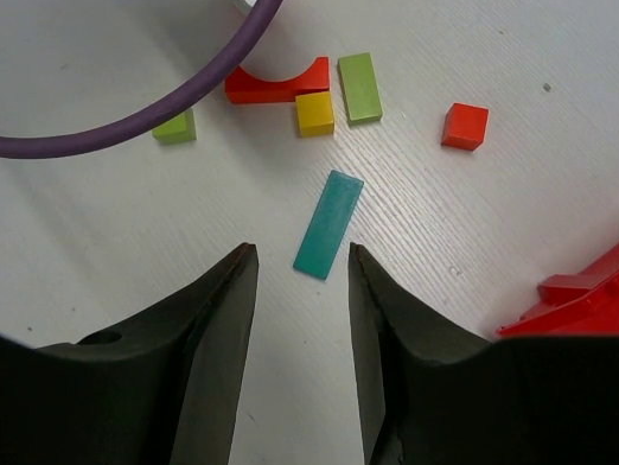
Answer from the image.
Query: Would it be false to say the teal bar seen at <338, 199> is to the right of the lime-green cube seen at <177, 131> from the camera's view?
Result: no
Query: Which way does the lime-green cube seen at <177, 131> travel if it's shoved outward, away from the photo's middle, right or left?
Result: left
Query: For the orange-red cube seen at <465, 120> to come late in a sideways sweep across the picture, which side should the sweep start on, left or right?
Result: left
